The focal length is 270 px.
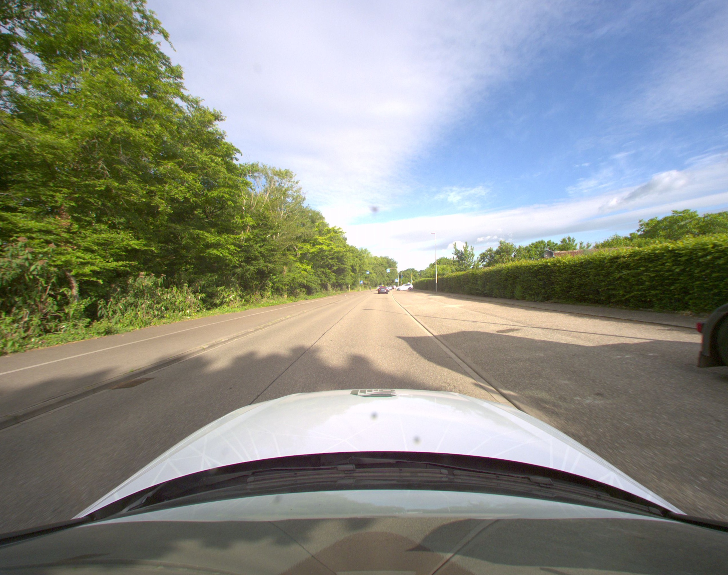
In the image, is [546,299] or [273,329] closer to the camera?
[273,329]

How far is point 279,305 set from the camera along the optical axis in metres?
24.3

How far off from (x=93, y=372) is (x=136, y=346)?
2688mm

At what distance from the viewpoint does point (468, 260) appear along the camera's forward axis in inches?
1429

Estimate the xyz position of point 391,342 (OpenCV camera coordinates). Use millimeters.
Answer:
(616, 1543, 7457)

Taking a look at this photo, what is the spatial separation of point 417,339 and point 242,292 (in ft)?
59.5

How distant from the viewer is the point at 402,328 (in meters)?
9.69

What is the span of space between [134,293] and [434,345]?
12.8 m

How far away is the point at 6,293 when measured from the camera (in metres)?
7.94

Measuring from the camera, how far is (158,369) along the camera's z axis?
6.15m

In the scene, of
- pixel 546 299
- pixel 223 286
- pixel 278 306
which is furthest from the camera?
pixel 278 306

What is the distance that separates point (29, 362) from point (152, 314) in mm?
5725

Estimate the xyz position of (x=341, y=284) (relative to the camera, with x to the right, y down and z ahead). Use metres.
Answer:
(-6.22, -0.35, 60.42)

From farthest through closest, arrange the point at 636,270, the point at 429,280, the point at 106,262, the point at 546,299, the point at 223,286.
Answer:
the point at 429,280
the point at 223,286
the point at 546,299
the point at 106,262
the point at 636,270

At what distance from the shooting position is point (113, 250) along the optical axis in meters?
10.3

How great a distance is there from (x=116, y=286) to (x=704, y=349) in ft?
54.4

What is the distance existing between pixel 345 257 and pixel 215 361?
1621 inches

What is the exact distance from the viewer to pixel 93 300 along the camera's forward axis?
10362 millimetres

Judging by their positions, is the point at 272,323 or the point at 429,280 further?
the point at 429,280

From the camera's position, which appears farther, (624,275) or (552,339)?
(624,275)

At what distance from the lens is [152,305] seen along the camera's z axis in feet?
39.9

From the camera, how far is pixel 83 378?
5.41 m

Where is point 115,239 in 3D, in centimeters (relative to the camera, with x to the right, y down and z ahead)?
(-928, -169, 996)
